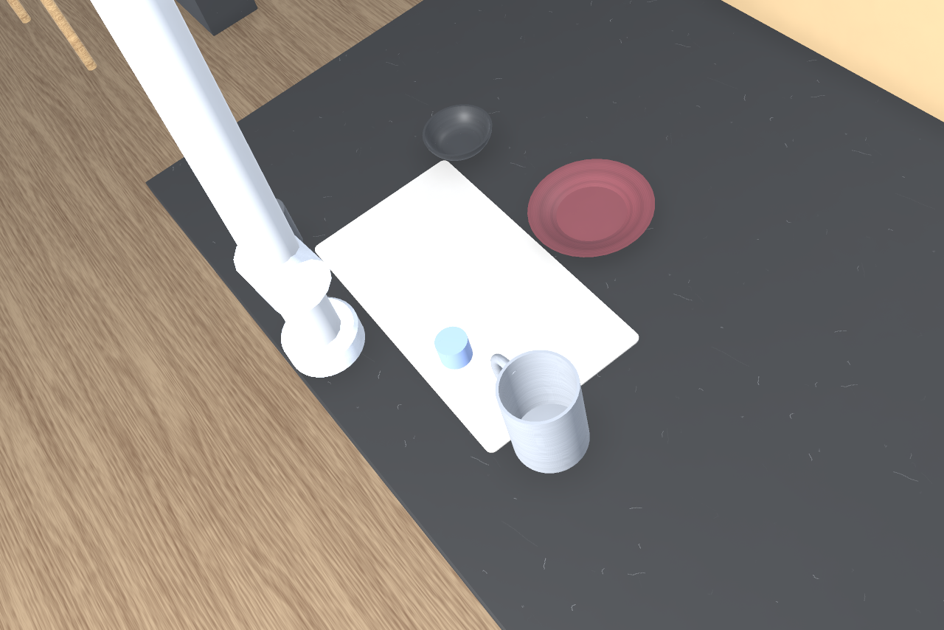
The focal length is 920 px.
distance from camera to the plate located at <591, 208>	1078 millimeters
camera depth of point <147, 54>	677 millimeters
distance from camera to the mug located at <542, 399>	938 millimeters
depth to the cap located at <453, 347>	976 millimeters
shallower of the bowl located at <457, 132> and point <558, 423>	point <558, 423>
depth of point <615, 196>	1081 millimeters
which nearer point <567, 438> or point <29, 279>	point <567, 438>
